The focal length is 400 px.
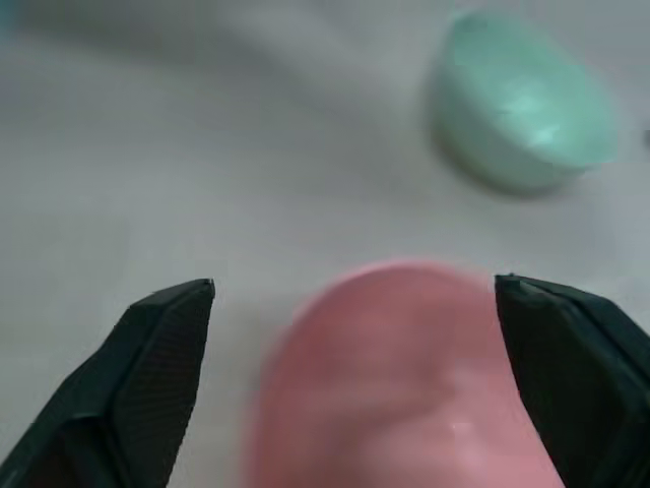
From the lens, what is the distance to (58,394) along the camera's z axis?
61 millimetres

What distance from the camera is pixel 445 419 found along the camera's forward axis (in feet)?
0.586

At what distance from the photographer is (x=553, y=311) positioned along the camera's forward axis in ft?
0.246

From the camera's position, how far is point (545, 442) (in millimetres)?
78

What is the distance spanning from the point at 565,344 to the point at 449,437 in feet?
0.421

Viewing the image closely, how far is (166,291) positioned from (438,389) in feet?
0.449

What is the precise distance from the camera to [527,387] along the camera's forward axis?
0.084 m

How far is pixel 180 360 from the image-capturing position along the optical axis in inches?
3.10

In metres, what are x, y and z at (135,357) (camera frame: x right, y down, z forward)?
(-0.030, 0.018, 0.064)

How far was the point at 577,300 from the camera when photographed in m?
0.074

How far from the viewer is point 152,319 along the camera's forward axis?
7.2 cm

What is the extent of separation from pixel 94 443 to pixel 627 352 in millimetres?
82

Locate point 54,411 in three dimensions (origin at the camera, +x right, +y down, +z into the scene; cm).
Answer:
(-3.9, 2.5, 5.8)

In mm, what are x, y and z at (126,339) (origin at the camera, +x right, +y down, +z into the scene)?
(-33, 16, 68)

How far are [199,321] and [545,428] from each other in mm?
75

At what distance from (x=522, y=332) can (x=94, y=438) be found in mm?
82

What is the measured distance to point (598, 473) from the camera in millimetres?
63
